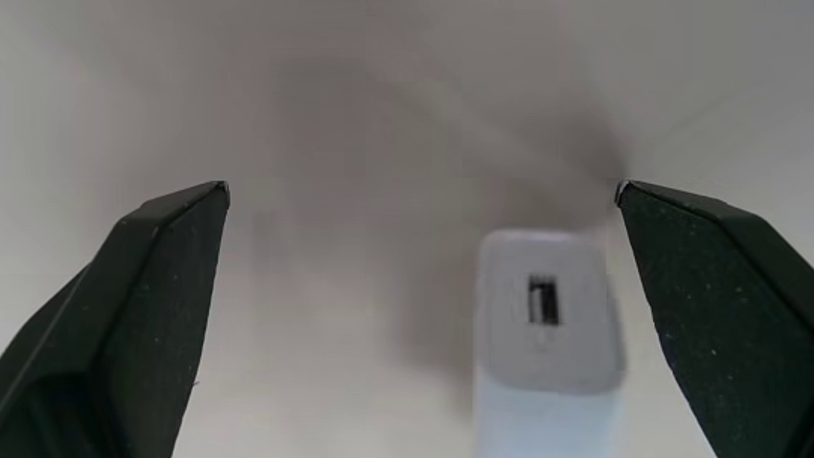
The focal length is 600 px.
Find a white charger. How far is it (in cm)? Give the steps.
Position in the image: (546, 320)
Endpoints: (476, 371), (624, 374)
Apparent size = sqrt((624 - 476)**2 + (374 - 371)**2) = 148 px
True size ~ 2.2 cm
Distance from the camera = focal length * true size / apparent size = 600 * 2.2 / 148 = 8.9 cm
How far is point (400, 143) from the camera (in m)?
0.11
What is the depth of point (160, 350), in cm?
7.2
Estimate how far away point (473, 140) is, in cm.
10.4
